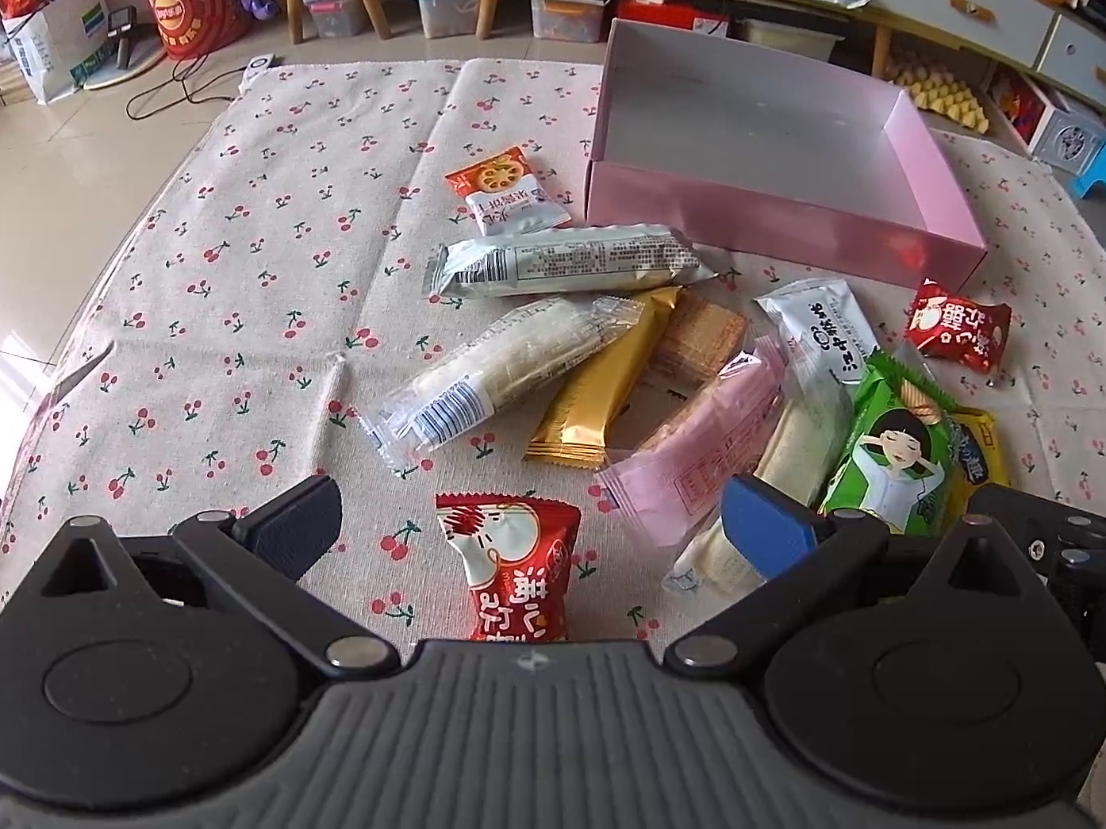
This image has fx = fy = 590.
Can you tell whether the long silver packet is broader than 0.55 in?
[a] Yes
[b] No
a
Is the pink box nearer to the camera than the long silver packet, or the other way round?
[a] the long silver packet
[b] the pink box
a
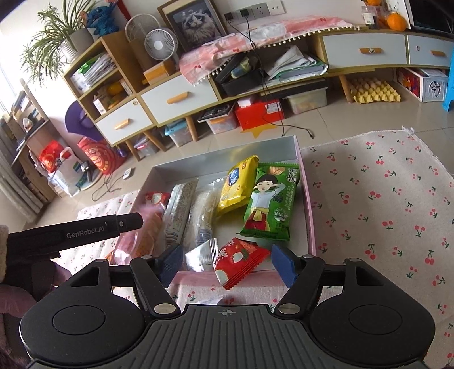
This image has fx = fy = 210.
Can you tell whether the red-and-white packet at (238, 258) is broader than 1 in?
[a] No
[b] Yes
b
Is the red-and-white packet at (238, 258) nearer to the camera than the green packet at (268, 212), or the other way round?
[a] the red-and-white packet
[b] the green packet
a
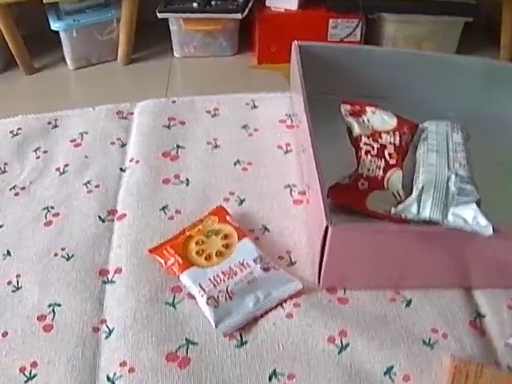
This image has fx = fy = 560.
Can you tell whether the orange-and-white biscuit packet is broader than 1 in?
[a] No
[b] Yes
b
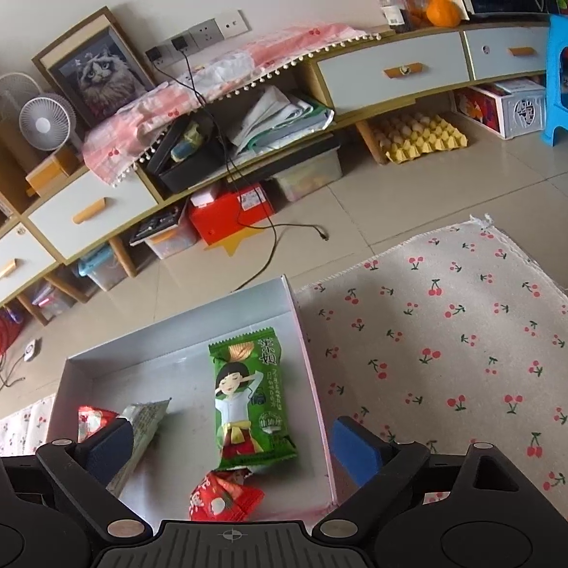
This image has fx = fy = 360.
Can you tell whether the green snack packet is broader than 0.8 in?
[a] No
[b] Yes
b
